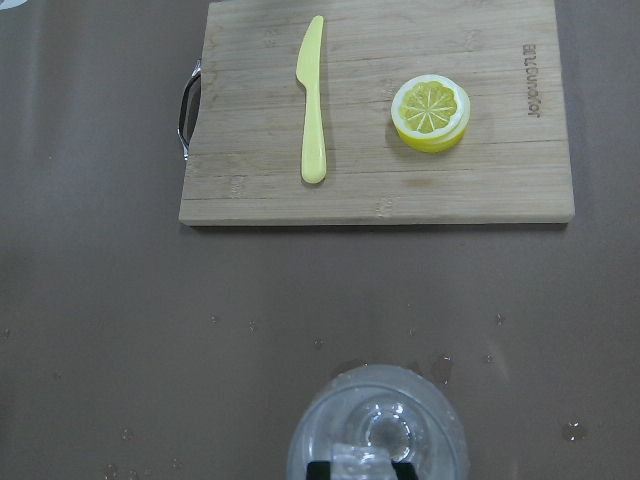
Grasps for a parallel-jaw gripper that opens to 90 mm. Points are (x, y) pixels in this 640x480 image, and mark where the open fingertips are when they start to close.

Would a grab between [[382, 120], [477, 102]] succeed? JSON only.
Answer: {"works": true}

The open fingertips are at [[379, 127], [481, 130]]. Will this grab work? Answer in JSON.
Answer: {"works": true}

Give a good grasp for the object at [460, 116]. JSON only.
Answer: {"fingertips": [[380, 119], [481, 116]]}

